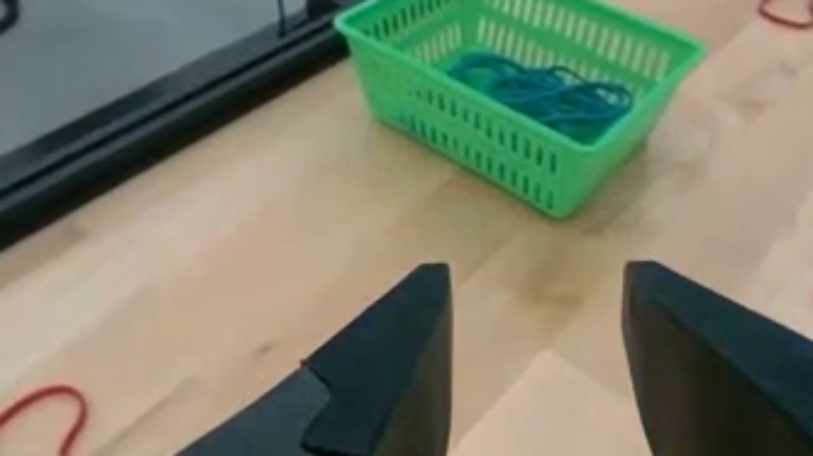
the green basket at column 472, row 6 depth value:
18.1 inches
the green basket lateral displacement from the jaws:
left 0.2 inches
